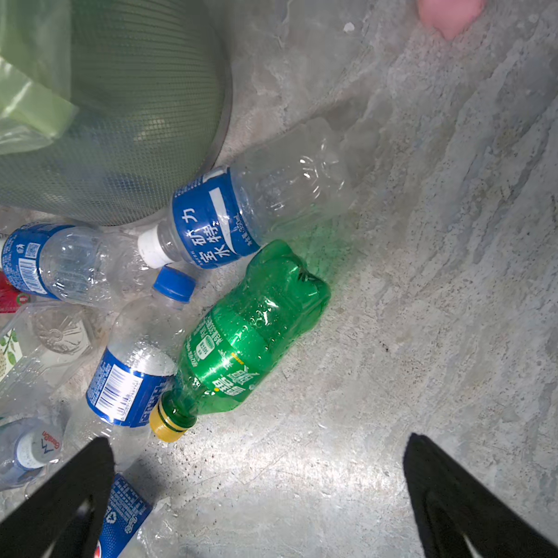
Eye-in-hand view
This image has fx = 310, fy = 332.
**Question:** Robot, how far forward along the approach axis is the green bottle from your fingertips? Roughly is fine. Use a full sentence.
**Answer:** In the pointing direction, the distance still to close between the jaws and the green bottle is 4 inches.

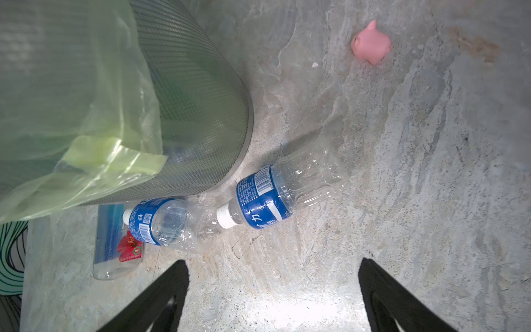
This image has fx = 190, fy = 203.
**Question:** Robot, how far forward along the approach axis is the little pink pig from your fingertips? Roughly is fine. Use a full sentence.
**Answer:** In the pointing direction, the distance still to close between the jaws and the little pink pig is 7 inches.

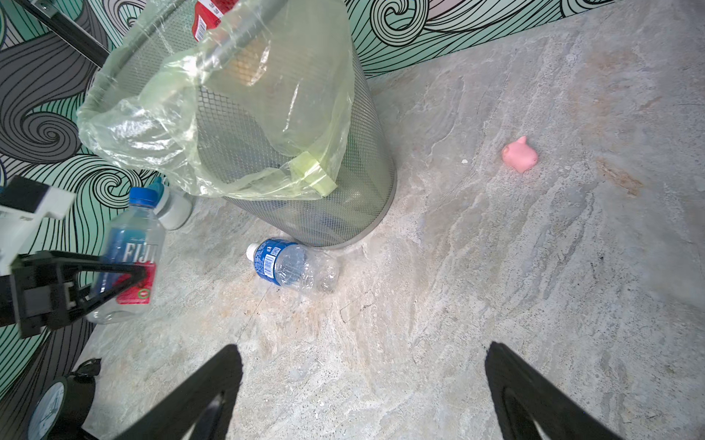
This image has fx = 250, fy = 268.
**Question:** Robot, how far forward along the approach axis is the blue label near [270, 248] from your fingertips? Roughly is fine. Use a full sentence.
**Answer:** In the pointing direction, the distance still to close between the jaws and the blue label near [270, 248] is 10 inches.

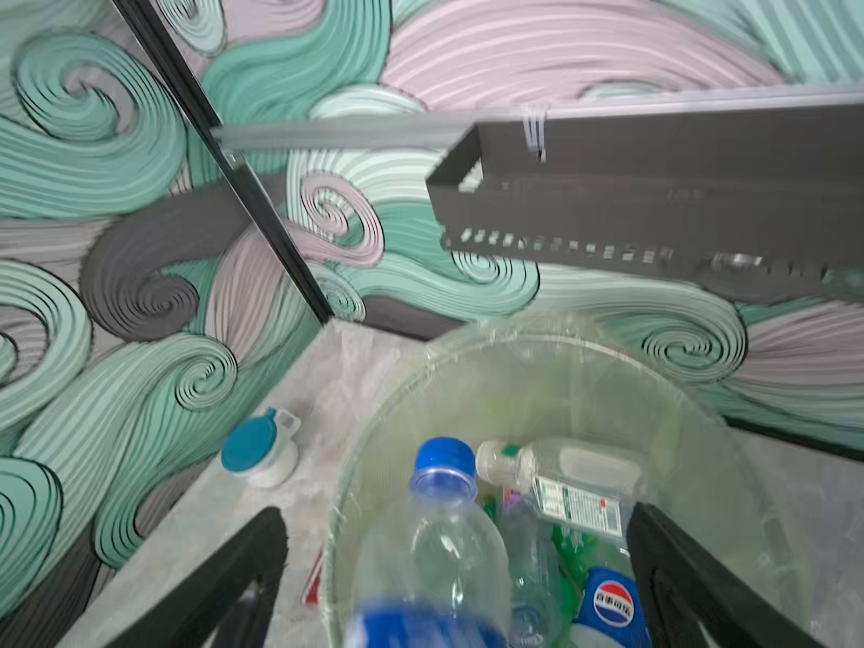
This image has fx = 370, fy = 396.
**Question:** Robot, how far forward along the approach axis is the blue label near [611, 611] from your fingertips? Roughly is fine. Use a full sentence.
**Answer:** In the pointing direction, the distance still to close between the jaws and the blue label near [611, 611] is 3 inches.

